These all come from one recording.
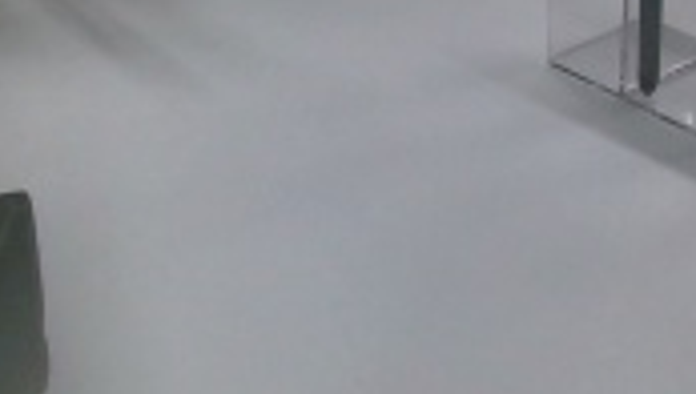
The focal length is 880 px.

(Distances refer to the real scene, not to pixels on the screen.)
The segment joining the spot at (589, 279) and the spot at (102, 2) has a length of 12.3 inches.
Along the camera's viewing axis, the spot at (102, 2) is 17.7 inches out.
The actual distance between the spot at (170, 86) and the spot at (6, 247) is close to 11.2 inches.
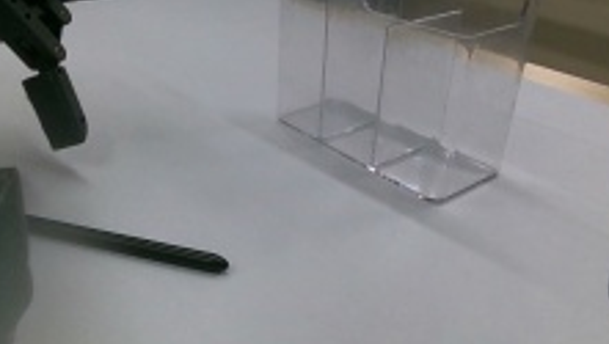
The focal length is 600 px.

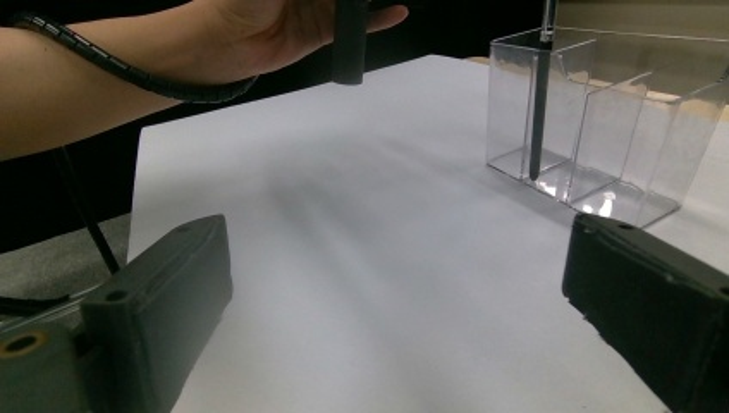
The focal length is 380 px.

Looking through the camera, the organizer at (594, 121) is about 8.5 inches away.
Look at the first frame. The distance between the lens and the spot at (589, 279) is 9.3 inches.
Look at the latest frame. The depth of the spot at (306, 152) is 15.3 inches.
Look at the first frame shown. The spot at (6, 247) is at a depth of 3.3 inches.
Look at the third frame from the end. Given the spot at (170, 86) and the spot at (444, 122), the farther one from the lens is the spot at (170, 86).
